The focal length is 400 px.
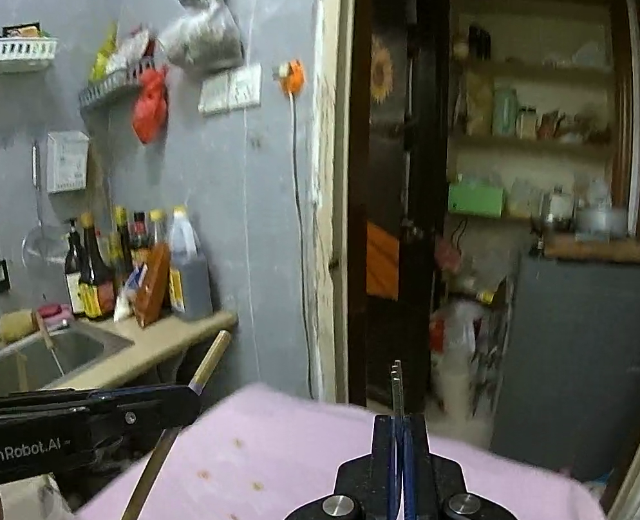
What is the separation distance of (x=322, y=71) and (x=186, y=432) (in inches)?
25.72

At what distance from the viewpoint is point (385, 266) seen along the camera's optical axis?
1.596 meters

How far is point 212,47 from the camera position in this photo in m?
0.727

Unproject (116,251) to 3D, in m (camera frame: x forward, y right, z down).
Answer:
(0.959, -0.544, -0.042)

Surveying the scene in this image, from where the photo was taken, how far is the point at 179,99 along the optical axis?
2.920 feet

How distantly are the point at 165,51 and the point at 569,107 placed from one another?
1731mm

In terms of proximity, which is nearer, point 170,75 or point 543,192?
point 170,75

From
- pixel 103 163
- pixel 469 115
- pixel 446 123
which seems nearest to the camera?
pixel 103 163

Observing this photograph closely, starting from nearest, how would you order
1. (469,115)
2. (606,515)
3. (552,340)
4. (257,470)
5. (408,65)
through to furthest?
(257,470), (606,515), (552,340), (408,65), (469,115)

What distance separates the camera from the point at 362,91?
78.1cm

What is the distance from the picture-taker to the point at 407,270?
1536mm

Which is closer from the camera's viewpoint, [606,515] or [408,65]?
[606,515]

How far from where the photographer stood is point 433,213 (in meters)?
1.586

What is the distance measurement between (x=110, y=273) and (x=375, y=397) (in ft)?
3.989

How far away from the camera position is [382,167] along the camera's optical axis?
5.069 feet

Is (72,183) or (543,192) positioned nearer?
(72,183)

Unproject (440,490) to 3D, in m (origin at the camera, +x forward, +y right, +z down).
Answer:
(0.075, 0.026, 0.051)

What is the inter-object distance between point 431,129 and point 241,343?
43.20 inches

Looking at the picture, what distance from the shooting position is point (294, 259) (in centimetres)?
80.1

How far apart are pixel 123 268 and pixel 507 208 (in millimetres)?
1592

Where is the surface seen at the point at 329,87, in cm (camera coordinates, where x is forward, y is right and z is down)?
(71.0, 0.6, -33.2)

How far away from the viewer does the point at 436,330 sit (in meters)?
1.567

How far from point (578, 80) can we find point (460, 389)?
1606 millimetres
